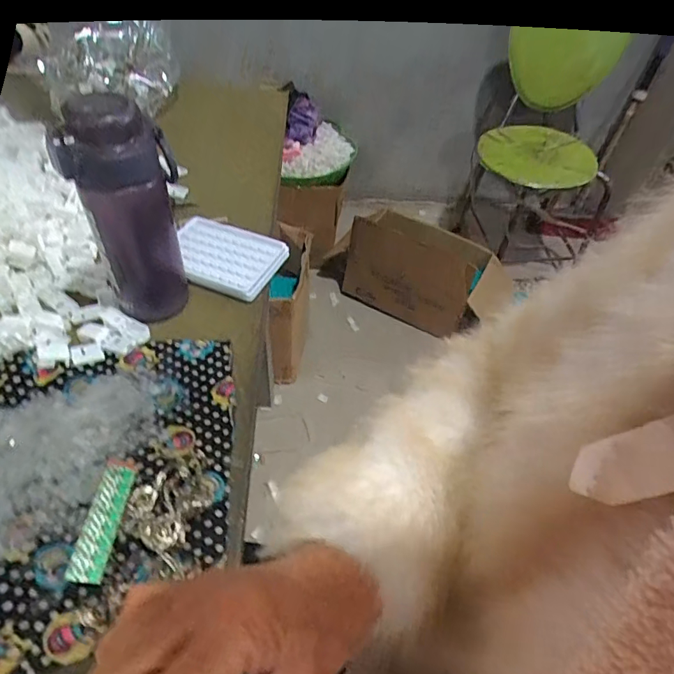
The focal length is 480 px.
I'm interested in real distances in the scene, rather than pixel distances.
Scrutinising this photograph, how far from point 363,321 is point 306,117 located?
0.711 metres

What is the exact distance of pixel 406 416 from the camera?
1.020 feet

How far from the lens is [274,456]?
3.824ft

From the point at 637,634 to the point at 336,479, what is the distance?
0.162m

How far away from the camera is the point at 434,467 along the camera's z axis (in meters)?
0.273

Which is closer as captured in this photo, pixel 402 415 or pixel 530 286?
pixel 402 415

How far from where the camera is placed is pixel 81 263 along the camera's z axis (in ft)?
1.788

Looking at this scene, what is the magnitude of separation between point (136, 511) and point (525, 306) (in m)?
0.324

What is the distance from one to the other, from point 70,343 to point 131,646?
13.06 inches

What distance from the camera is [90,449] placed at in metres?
0.387

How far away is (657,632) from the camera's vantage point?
144 mm

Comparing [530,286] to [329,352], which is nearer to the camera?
[329,352]

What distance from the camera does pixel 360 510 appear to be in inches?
9.78

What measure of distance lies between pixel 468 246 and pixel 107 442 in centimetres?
144.2

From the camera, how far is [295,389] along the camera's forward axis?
50.91 inches

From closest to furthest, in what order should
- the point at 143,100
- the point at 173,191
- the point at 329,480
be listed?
the point at 329,480 < the point at 173,191 < the point at 143,100

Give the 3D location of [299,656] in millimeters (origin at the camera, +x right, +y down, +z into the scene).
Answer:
(-16, 136, 203)

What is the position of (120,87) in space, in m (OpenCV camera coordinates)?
(-0.352, -0.406, 0.776)

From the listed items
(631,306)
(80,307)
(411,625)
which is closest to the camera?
(631,306)

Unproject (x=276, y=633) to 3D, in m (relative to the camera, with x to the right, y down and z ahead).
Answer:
(-0.025, 0.121, 0.195)

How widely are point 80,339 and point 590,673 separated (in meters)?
0.467

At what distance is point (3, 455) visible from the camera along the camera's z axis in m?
0.373
